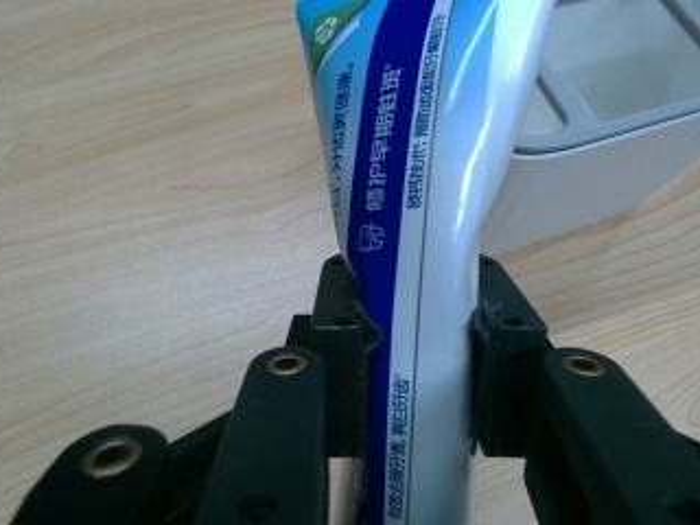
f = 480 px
Where in the image can you see a toothpaste tube? It may not be in the frame, in which case answer n/a.
Answer:
(418, 178)
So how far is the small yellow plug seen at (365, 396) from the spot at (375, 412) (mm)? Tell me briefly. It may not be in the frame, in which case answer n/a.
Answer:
n/a
